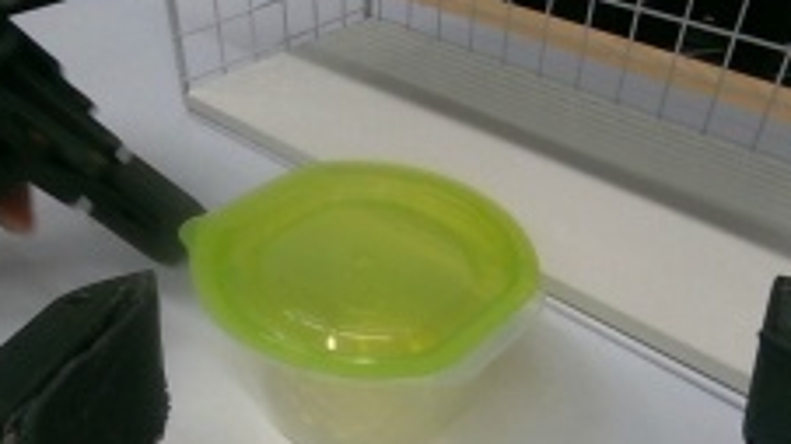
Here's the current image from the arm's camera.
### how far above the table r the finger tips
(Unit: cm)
13.1 centimetres

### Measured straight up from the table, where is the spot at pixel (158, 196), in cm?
5.8 centimetres

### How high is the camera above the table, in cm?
21.0 centimetres

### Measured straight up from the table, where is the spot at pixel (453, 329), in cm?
5.9 centimetres

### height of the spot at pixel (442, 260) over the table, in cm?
5.6 centimetres

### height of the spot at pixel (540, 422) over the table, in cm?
0.0 centimetres

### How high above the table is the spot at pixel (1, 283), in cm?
0.0 centimetres

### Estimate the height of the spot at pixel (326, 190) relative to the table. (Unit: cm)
5.9 centimetres

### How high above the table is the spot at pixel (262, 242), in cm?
5.7 centimetres

